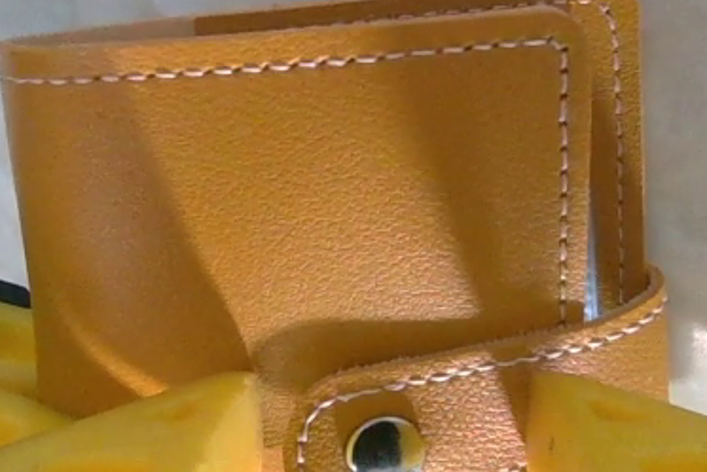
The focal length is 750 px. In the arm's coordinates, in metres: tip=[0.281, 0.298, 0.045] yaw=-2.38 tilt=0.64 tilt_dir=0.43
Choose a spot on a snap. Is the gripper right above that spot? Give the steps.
Snap: pixel (385, 450)
Going straight down, the gripper lands at: (395, 412)
Offset right in the picture: about 0.001 m
Offset up in the picture: about -0.001 m
Picture right, in the arm's axes = (cos(yaw), sin(yaw)) = (cos(-2.38), sin(-2.38)) = (-0.724, -0.690)
Picture up, in the arm's axes = (-sin(yaw), cos(yaw)) = (0.690, -0.724)
Move = offset right * picture right + offset up * picture up = 0.001 * (-0.724, -0.690) + (-0.001) * (0.690, -0.724) = (-0.001, 0.000) m
Goal = tip + move = (0.281, 0.298) + (-0.001, 0.000) = (0.280, 0.298) m
Length of the move = sqrt((-0.001)^2 + 0.000^2) = 0.001 m
Lined up (within 0.02 m)? 0.001 < 0.02, so yes
